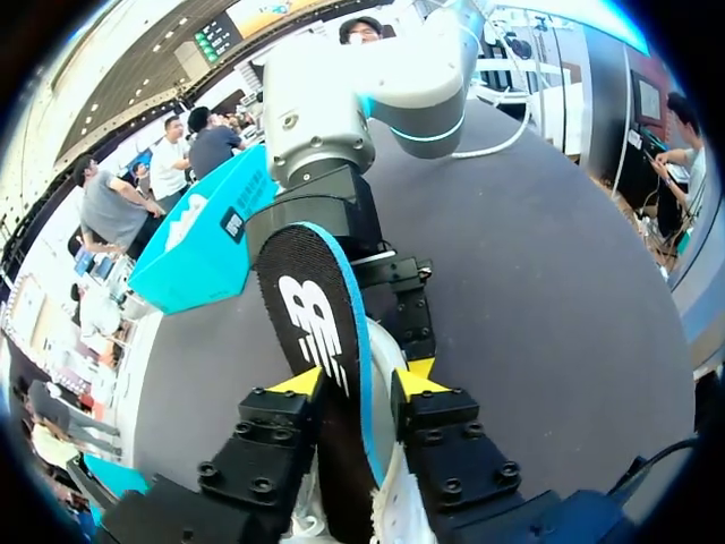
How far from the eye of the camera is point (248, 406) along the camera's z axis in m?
0.072

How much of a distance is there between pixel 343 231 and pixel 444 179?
1.006ft

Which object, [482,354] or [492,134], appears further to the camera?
[492,134]

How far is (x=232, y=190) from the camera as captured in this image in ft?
1.250

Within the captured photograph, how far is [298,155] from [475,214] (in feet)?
0.793

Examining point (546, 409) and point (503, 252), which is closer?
point (546, 409)

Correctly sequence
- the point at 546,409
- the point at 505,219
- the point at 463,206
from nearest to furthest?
the point at 546,409
the point at 505,219
the point at 463,206

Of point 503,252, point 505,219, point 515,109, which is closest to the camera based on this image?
point 503,252

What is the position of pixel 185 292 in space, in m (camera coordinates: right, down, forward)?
(-0.330, 0.028, 0.364)

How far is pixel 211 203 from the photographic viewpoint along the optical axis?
0.327 m

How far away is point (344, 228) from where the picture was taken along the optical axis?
0.421ft

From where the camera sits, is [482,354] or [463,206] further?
[463,206]

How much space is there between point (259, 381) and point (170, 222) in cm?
53.6

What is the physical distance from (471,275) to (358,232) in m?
0.164

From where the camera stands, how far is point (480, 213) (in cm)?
28.9

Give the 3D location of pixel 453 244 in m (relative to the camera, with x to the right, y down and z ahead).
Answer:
(0.114, -0.041, 0.276)

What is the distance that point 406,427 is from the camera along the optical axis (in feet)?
0.257

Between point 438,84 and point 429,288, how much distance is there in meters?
0.207

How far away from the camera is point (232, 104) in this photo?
4.402 meters

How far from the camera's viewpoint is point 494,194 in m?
0.300

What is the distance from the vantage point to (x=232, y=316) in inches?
13.56

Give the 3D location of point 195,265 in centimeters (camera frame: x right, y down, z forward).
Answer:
(-25.3, -1.9, 30.5)

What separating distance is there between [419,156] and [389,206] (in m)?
0.102
